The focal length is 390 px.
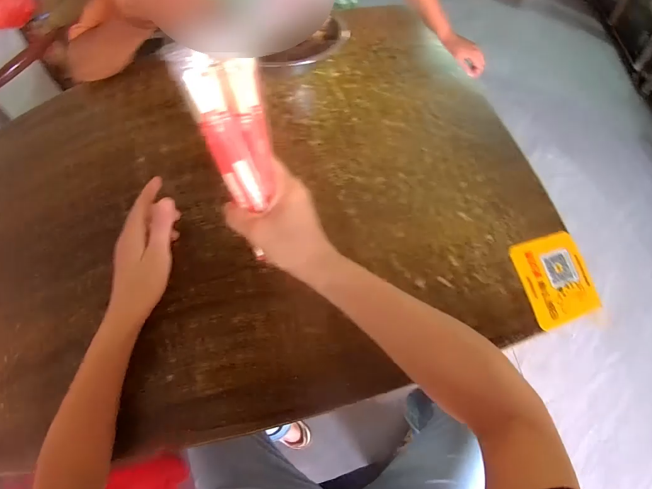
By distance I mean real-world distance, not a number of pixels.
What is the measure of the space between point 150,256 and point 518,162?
442mm

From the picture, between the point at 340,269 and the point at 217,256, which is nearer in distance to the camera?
the point at 340,269

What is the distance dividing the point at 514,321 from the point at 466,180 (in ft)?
0.56

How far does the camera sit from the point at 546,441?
0.780 feet

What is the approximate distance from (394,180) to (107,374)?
0.36 meters

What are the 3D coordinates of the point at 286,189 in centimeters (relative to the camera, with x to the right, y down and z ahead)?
(-3.4, -4.9, 33.7)

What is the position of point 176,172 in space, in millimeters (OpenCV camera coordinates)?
(-180, -92, 443)

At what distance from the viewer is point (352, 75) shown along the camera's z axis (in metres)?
0.50

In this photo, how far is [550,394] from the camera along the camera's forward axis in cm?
100.6

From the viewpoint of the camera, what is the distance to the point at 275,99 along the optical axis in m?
0.48

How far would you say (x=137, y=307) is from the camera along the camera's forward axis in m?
0.32

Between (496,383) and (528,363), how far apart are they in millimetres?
1013

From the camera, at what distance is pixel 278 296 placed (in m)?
0.37

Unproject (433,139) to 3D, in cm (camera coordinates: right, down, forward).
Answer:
(13.3, -13.3, 46.0)

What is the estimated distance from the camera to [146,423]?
12.71 inches

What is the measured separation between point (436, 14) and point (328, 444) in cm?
111.5

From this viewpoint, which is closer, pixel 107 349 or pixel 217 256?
pixel 107 349

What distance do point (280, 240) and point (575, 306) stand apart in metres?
0.33

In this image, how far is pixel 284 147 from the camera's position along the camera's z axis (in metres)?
0.45

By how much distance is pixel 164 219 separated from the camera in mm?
340
